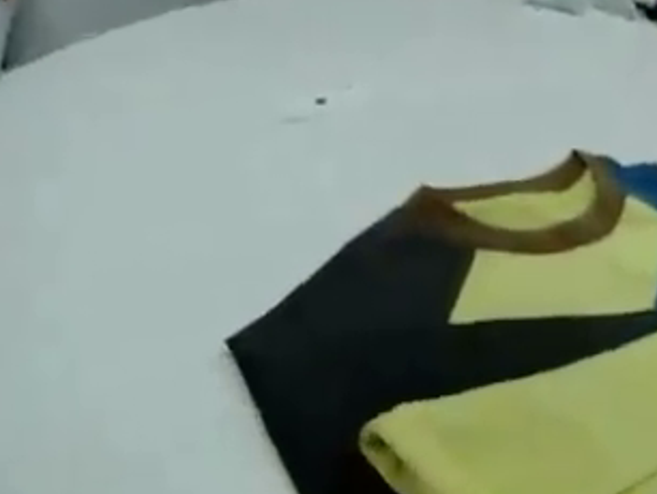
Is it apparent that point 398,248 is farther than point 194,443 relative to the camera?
Yes

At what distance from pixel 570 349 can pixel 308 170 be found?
0.18 meters

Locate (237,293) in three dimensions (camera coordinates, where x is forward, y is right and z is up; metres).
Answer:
(0.203, -0.041, -0.020)

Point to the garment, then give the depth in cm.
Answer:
(612,376), 13.4 cm

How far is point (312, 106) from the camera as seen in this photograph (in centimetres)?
34.4

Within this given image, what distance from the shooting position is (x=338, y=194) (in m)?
0.25

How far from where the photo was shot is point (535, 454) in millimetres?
117

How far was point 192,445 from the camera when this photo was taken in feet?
0.49

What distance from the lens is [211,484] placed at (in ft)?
0.45

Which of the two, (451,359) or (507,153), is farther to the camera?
(507,153)

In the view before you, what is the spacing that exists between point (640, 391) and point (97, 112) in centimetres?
47.2

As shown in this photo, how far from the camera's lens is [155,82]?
43.1cm

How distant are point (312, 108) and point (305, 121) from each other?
23mm

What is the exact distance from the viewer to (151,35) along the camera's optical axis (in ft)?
2.03

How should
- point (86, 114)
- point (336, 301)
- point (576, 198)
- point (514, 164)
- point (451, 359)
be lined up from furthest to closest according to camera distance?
point (86, 114) > point (514, 164) > point (576, 198) > point (336, 301) > point (451, 359)

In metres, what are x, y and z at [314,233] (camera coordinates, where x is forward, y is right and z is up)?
(0.229, -0.007, 0.007)

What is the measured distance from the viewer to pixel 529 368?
0.502 feet

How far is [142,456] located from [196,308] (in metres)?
0.07
